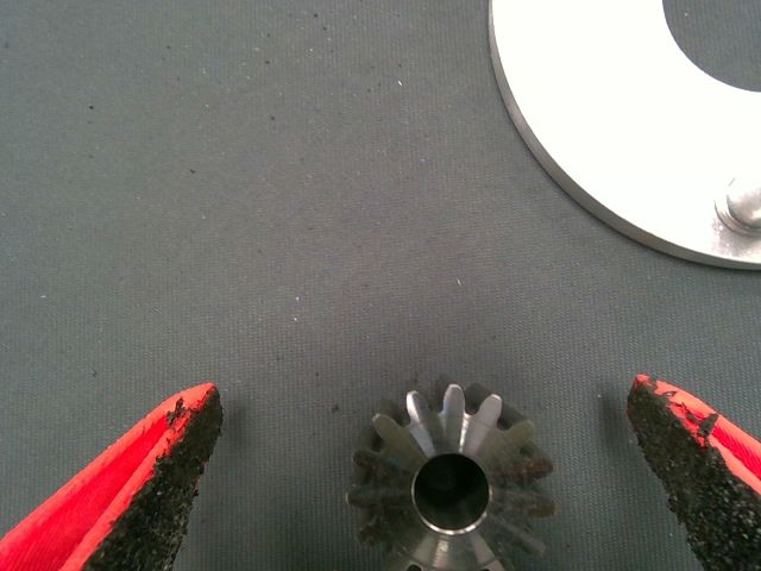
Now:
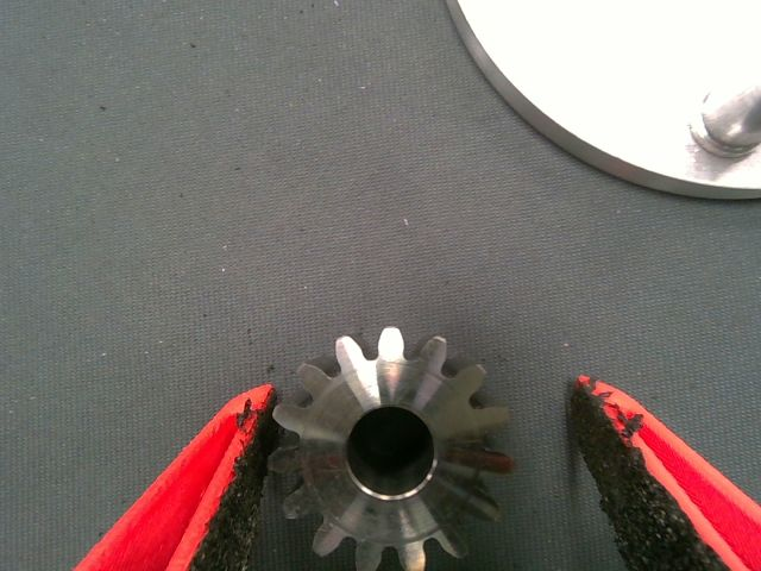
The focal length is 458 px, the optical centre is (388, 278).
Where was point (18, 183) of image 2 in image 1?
[119, 236]
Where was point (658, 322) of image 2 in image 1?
[683, 379]
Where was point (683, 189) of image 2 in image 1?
[707, 262]
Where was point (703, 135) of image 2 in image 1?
[726, 214]
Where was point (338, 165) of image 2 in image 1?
[398, 228]
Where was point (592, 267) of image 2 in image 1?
[624, 327]
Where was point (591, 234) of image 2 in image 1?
[624, 298]
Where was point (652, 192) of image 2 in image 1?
[679, 261]
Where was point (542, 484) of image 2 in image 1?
[576, 523]
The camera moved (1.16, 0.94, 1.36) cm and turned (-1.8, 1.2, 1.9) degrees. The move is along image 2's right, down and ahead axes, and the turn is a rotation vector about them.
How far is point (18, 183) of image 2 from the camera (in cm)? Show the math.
Same point in image 1: (119, 236)
Lens distortion: small
With the camera's turn undone = (119, 236) rotated by (1.8, -1.2, -1.9) degrees = (104, 230)
Disparity in x = 104 - 18 = 86 px
Pixels from centre = 104 - 388 = -284 px
Depth = (focal length · move right - pixels from centre · move ahead) / disparity = (458 · 1.16 - (-284) · 1.36) / 86 = (531.28 - (-386.24)) / 86 = 917.52 / 86 = 10.7 cm
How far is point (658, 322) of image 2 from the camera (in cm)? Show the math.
Same point in image 1: (683, 379)
Lens distortion: small
With the camera's turn undone = (683, 379) rotated by (1.8, -1.2, -1.9) degrees = (671, 353)
Disparity in y = 353 - 322 = 31 px
Pixels from centre = 353 - 278 = 75 px
Depth = (focal length · move down - pixels from centre · move ahead) / disparity = (458 · 0.94 - 75 · 1.36) / 31 = (430.52 - 102) / 31 = 328.52 / 31 = 10.6 cm
